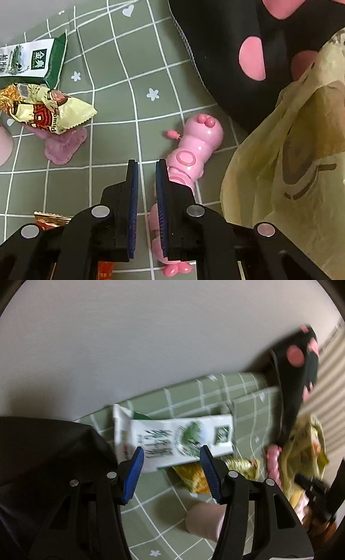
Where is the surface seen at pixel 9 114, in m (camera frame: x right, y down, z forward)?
(-0.182, -0.024, 0.209)

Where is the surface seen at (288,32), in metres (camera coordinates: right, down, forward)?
(0.137, -0.117, 0.218)

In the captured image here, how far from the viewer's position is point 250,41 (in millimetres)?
170

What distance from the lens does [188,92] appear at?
0.227 metres

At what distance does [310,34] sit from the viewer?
0.689ft

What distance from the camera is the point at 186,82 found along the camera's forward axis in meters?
0.223

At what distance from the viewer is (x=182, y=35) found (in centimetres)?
19.4

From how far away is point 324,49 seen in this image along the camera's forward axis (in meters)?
0.119

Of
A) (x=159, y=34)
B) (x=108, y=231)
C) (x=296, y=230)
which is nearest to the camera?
(x=108, y=231)

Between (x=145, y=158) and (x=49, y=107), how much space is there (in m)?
0.111

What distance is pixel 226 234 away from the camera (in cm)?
7.1

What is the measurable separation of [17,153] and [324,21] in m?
0.374

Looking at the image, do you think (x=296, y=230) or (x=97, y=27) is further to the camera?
(x=97, y=27)

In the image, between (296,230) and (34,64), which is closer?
(296,230)

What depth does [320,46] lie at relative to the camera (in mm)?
212

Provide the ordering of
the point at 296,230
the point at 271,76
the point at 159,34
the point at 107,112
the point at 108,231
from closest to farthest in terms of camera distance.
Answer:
the point at 108,231, the point at 296,230, the point at 271,76, the point at 159,34, the point at 107,112

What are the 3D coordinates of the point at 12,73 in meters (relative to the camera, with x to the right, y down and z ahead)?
(-0.206, -0.080, 0.234)

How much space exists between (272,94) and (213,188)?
0.319 ft

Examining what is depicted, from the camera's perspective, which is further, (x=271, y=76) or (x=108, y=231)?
(x=271, y=76)

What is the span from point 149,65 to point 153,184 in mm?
120

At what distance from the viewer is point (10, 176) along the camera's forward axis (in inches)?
7.73

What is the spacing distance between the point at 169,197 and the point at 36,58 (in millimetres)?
246

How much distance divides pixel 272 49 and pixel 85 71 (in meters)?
0.220
